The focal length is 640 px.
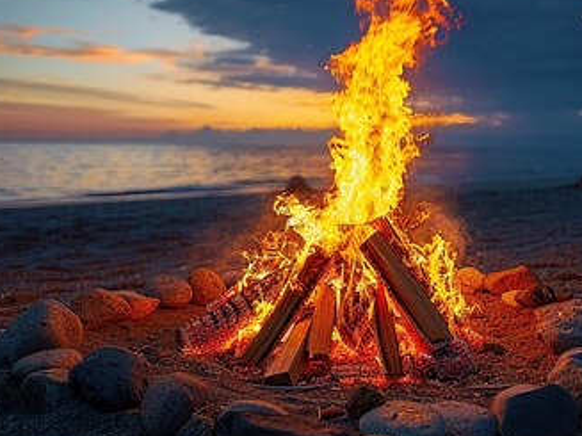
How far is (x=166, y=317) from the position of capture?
23.9 ft

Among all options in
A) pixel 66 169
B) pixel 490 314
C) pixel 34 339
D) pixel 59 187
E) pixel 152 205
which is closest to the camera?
pixel 34 339

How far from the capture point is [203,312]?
22.7ft

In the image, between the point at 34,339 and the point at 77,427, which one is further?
the point at 34,339

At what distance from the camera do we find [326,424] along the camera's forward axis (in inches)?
156

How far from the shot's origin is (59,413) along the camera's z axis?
4.73 meters

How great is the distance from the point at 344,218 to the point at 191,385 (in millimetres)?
2540

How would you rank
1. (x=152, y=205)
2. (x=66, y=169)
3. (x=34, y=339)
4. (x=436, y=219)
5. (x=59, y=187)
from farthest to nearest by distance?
(x=66, y=169) > (x=59, y=187) > (x=152, y=205) > (x=436, y=219) > (x=34, y=339)

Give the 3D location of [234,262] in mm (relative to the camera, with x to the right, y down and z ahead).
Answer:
(-993, 792, 11584)

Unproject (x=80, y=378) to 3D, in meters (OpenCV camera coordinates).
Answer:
(-1.50, 1.15, 4.77)

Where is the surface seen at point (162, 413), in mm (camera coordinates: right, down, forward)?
(-814, 1258, 4222)

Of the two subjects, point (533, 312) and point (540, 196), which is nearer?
point (533, 312)

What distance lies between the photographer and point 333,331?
5.81m

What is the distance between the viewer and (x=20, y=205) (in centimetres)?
2462

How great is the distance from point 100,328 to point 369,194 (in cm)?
309

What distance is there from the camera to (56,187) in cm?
3183

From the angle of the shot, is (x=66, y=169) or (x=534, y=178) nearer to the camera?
(x=534, y=178)

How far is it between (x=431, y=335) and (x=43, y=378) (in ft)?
9.96

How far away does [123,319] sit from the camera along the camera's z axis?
278 inches

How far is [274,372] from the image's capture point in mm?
5172

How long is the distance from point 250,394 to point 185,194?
24515 millimetres

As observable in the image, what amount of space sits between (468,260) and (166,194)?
20.1 meters

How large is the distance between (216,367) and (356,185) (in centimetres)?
225
